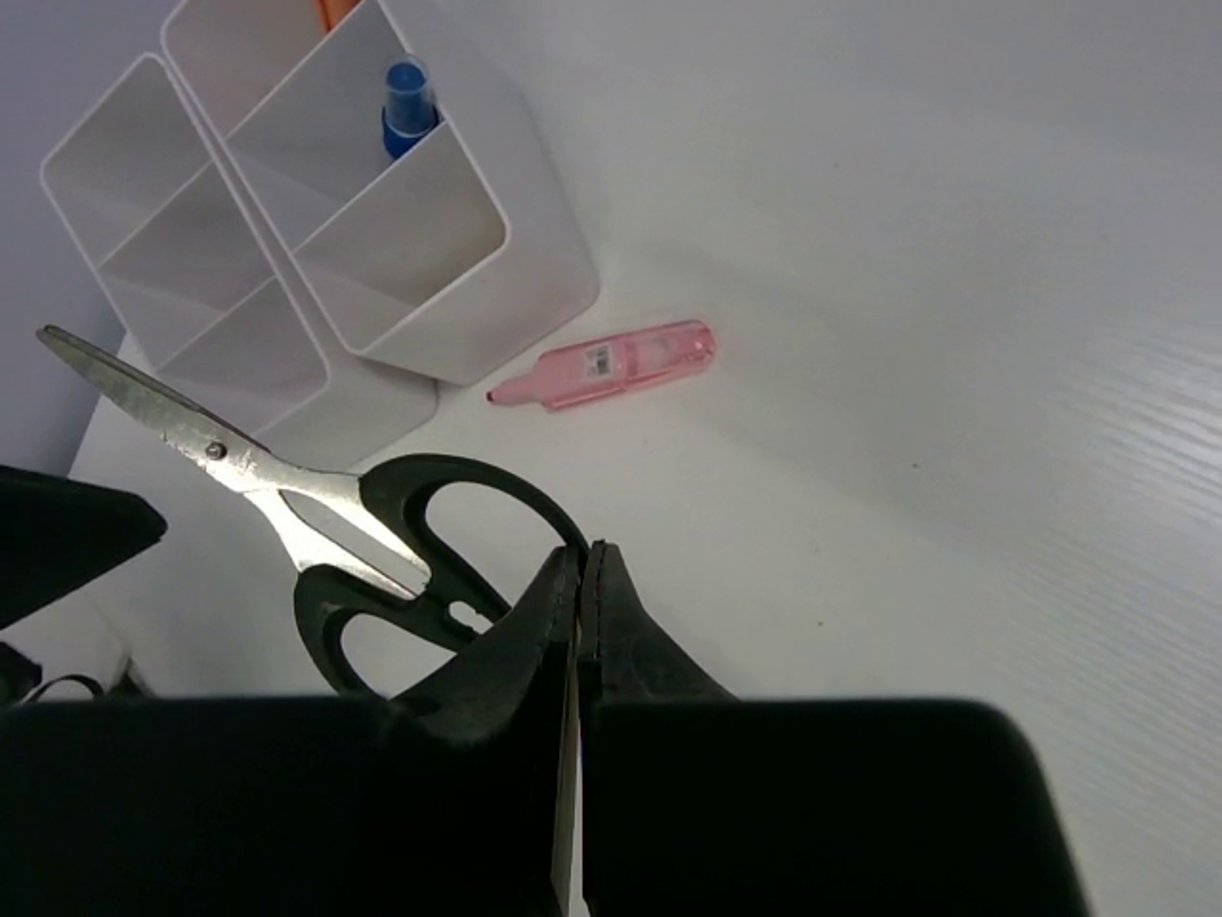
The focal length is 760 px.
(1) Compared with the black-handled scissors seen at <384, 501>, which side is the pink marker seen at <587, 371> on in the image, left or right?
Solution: right
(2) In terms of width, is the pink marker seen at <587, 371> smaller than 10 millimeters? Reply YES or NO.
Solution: NO
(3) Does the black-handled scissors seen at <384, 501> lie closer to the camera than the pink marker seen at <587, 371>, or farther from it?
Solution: closer
